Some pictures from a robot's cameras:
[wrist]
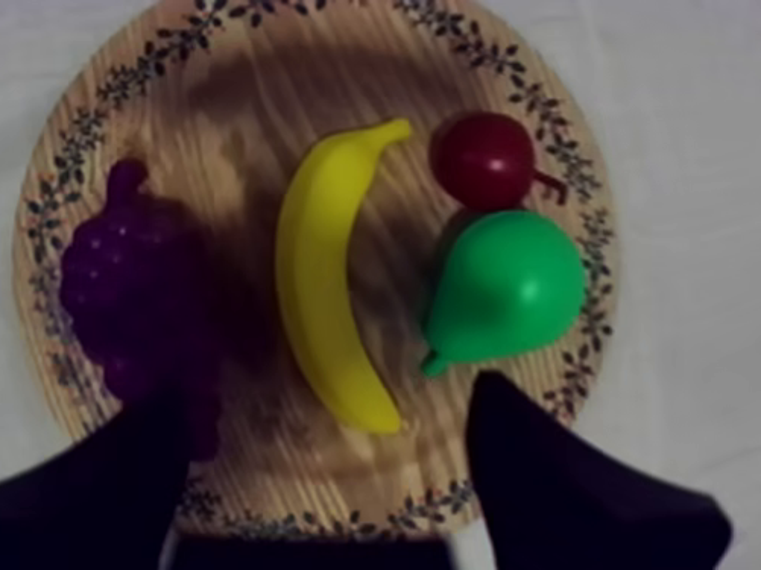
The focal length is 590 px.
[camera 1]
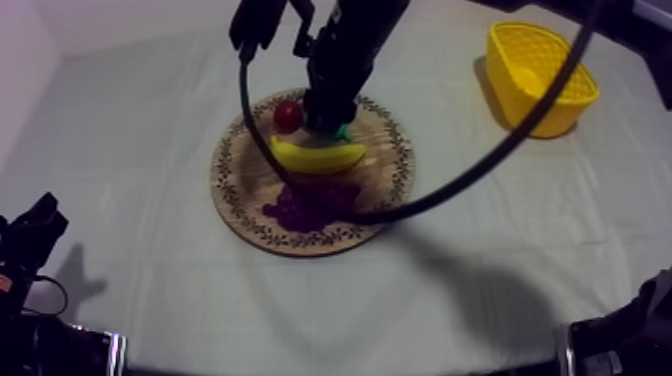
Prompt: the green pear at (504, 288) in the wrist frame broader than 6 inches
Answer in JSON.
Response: {"estimate": false}

